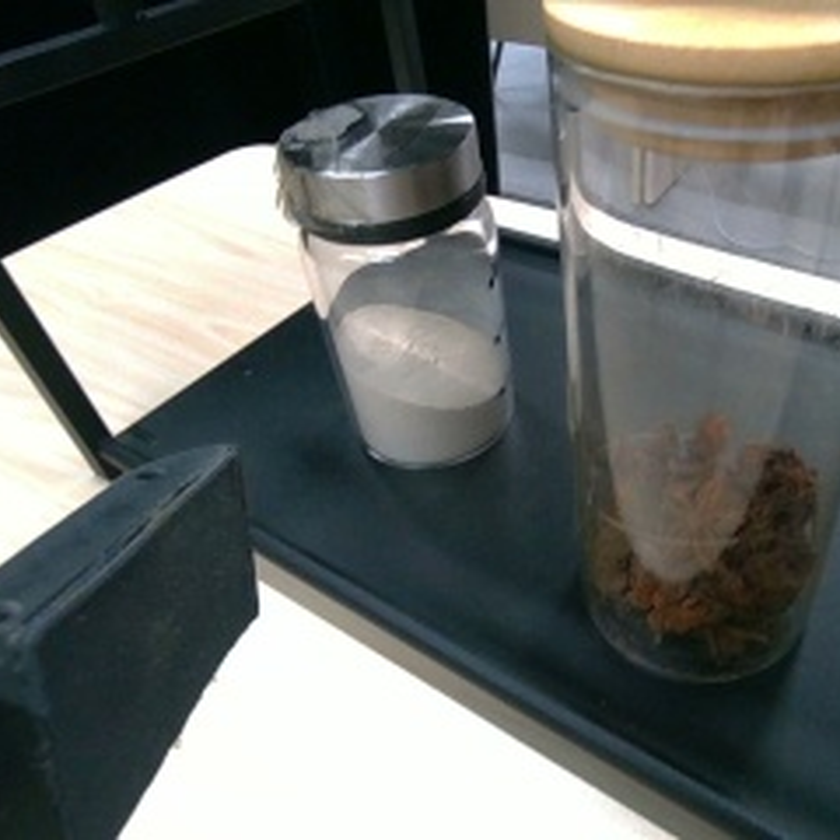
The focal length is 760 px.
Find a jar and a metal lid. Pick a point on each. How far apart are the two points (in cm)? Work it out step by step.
Jar: pixel (383, 201), depth ≈ 19.6 cm
Metal lid: pixel (379, 155), depth ≈ 19.8 cm
Difference in the image plane ≈ 1.3 cm
Depth difference = 19.8 − 19.6 = 0.2 cm
Straight-line distance = √(difference in the image plane² + depth difference²) = √(1.3² + 0.2²) = 1.3 cm
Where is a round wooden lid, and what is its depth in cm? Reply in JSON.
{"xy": [687, 43], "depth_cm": 9.8}
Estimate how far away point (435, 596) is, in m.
0.225
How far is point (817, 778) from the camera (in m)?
0.179
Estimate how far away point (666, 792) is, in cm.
17.7
